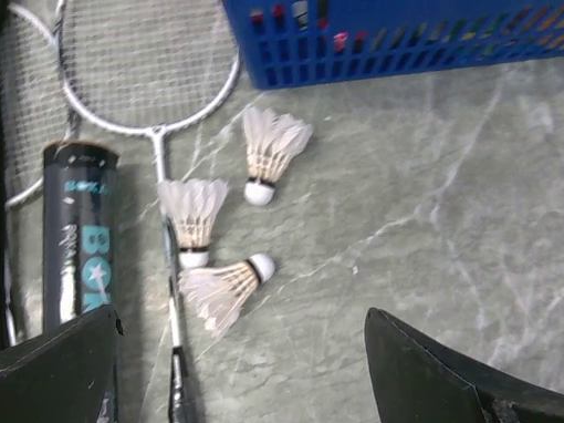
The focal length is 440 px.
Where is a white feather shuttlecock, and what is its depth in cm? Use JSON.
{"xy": [275, 138], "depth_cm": 38.0}
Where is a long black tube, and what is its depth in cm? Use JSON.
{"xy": [80, 168], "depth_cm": 37.8}
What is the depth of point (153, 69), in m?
0.453
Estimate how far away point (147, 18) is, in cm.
46.3
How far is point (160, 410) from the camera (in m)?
0.402
